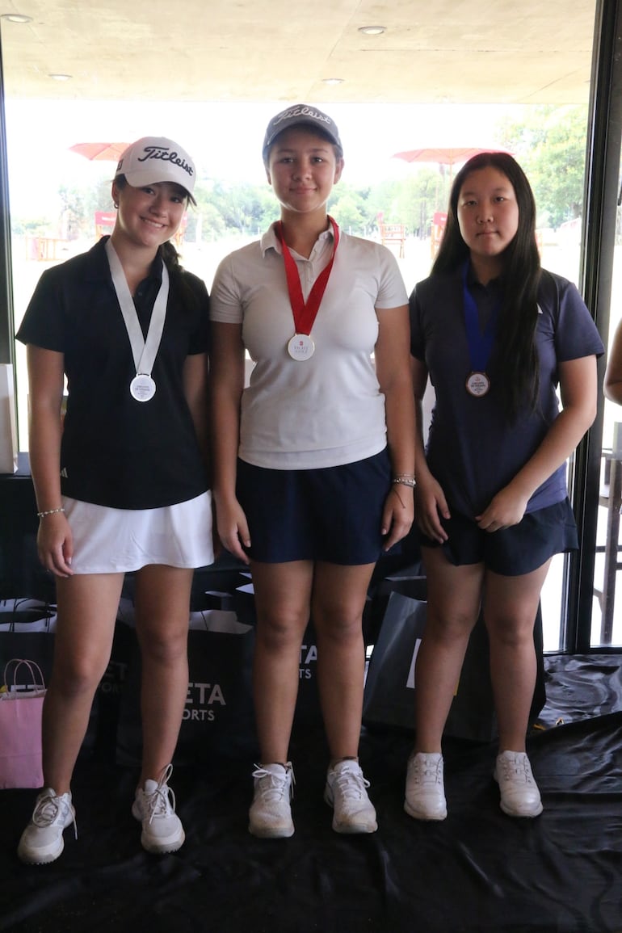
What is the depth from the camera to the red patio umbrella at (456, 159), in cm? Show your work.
Opposite edges: (393, 154), (505, 152)
Physical size parallel to the image plane ≈ 38.8 cm
Apparent size = sqrt((505 - 393)^2 + (154 - 152)^2) = 112 px
Focal length ≈ 790 px
Depth = focal length * physical size / apparent size = 790 * 38.8 / 112 = 273.7 cm
